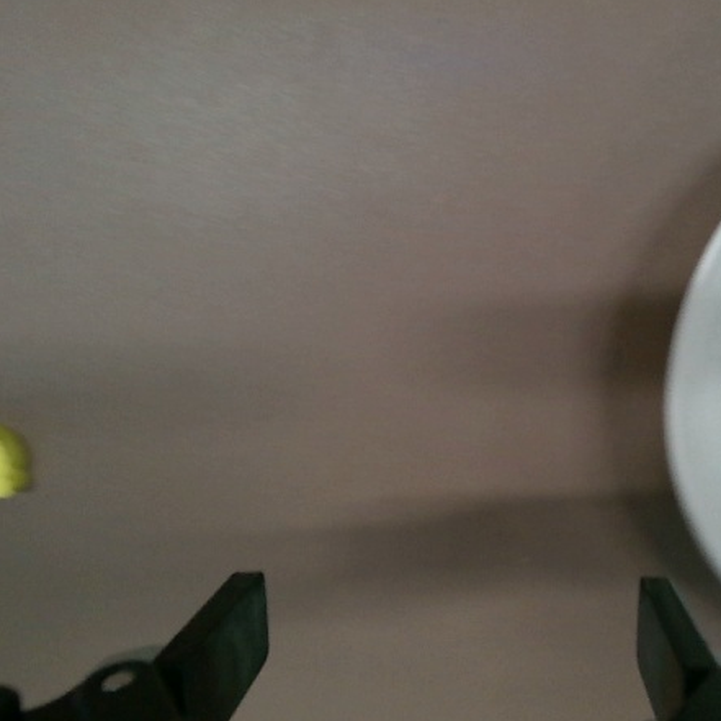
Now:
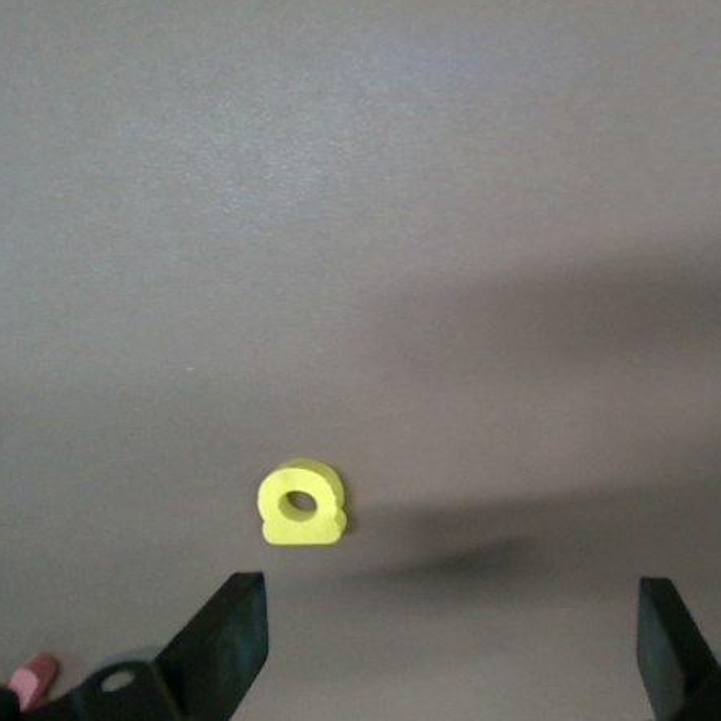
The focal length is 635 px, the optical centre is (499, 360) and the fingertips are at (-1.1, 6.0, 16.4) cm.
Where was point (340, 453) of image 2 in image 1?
[20, 421]
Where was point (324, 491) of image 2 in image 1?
[0, 452]
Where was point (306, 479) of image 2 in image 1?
out of view
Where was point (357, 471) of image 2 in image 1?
[37, 438]
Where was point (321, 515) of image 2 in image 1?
out of view
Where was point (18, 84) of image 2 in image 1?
out of view
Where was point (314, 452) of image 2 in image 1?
[0, 418]
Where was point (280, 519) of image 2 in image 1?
out of view
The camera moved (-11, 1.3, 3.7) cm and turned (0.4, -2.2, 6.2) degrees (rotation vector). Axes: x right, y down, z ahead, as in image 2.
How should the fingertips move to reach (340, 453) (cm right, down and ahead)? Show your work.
Match in image 1: (20, 421)
Lens distortion: small
With the camera's turn undone = (20, 421) rotated by (-0.4, 2.2, -6.2) degrees = (66, 472)
Disparity in x = 66 − 340 = -274 px
Pixels from centre = 66 − 499 = -433 px
Depth = (focal length × move right − pixels from centre × move ahead) / disparity = (635 × (-11) − (-433) × 3.7) / (-274) = (-6985 − (-1602.1)) / (-274) = -5382.9 / (-274) = 19.6 cm
Right of the camera = (x − centre x) × depth / focal length = (340 − 499) × 19.6 / 635 = -4.9 cm
Down from the camera = (y − centre y) × depth / focal length = (453 − 360) × 19.6 / 635 = 2.9 cm
From the fingertips = (right, down, depth) − fingertips = (-4.9, 2.9, 19.6) − (-1.1, 6.0, 16.4) = (-3.8, -3.1, 3.2) cm
Would closing now pinch that exact spot? no
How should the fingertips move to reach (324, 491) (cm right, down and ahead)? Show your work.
Match in image 1: (0, 452)
Lens distortion: small
With the camera's turn undone = (0, 452) rotated by (-0.4, 2.2, -6.2) degrees = (50, 505)
Disparity in x = 50 − 324 = -274 px
Pixels from centre = 50 − 499 = -449 px
Depth = (focal length × move right − pixels from centre × move ahead) / disparity = (635 × (-11) − (-449) × 3.7) / (-274) = (-6985 − (-1661.3)) / (-274) = -5323.7 / (-274) = 19.4 cm
Right of the camera = (x − centre x) × depth / focal length = (324 − 499) × 19.4 / 635 = -5.3 cm
Down from the camera = (y − centre y) × depth / focal length = (491 − 360) × 19.4 / 635 = 4.0 cm
From the fingertips = (right, down, depth) − fingertips = (-5.3, 4.0, 19.4) − (-1.1, 6.0, 16.4) = (-4.2, -2.0, 3.0) cm
Would closing now pinch that exact spot? no
